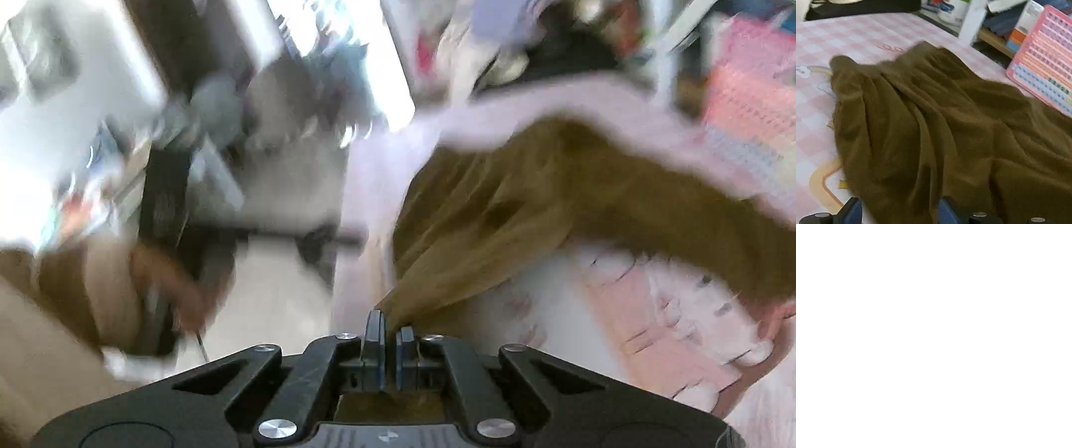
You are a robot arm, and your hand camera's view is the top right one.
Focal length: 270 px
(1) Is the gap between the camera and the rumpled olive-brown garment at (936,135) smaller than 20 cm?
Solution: no
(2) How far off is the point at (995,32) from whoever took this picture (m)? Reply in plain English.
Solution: Along the camera's viewing axis, the point at (995,32) is 0.718 m out.
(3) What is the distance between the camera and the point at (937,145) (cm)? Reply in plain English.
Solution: The distance between the lens and the point at (937,145) is 26.8 cm.
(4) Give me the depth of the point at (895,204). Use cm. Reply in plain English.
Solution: The point at (895,204) is at a depth of 22.5 cm.
